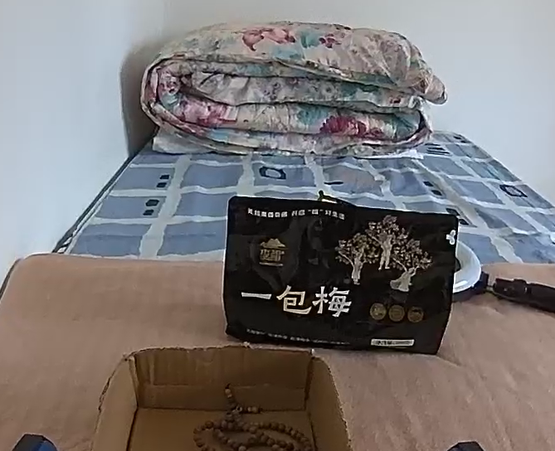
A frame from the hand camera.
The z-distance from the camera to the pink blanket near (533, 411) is 44.0cm.
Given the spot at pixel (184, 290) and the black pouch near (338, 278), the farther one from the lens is the spot at pixel (184, 290).
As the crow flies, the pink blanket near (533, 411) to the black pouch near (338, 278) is 24.4cm.
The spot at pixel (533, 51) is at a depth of 164.6cm.
